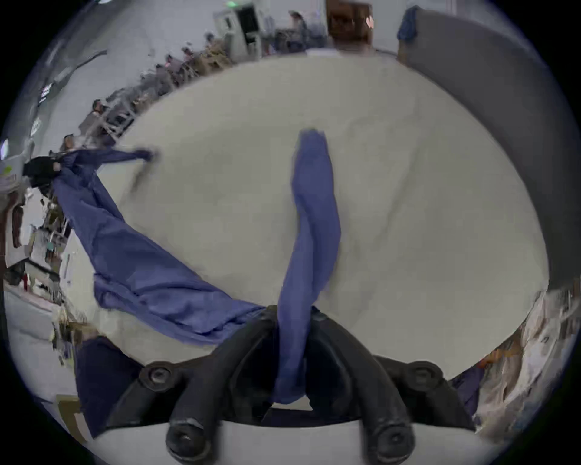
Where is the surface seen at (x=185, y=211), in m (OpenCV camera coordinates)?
(-0.177, -0.035, 0.256)

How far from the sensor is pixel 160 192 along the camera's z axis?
290 mm

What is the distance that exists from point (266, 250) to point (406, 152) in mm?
303

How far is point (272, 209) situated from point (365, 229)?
0.128m

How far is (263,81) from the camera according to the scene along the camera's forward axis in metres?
0.476

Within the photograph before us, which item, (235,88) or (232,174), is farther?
(235,88)

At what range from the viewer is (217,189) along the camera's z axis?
0.864 feet

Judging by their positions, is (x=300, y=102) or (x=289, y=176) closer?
(x=289, y=176)

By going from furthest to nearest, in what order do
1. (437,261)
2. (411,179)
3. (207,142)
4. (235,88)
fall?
(235,88), (207,142), (411,179), (437,261)

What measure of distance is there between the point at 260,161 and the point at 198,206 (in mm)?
130

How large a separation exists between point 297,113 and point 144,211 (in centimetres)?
39.9

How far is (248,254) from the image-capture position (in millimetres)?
215

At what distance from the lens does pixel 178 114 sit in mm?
482

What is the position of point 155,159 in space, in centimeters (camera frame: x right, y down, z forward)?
(-37.6, -20.2, 35.4)

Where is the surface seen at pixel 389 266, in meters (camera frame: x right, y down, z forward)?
(0.126, 0.043, 0.194)

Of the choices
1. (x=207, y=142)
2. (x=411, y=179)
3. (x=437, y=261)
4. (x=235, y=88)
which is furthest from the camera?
(x=235, y=88)

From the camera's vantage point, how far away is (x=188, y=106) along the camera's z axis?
0.499 meters

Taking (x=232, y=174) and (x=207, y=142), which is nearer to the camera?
(x=232, y=174)

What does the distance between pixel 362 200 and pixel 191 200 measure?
10.85 inches

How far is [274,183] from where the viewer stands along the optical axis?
0.828 ft

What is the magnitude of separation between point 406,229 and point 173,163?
18.86 inches

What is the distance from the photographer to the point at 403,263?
0.188 metres

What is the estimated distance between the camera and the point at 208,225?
0.782 ft
